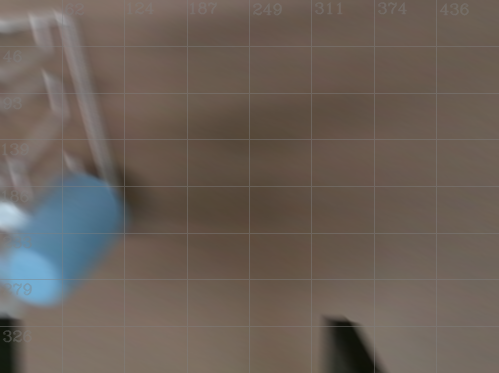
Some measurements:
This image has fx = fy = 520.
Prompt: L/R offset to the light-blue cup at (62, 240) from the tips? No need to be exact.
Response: Should be 108 mm to the left.

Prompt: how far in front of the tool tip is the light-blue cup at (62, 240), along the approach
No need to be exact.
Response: Close to 255 mm.

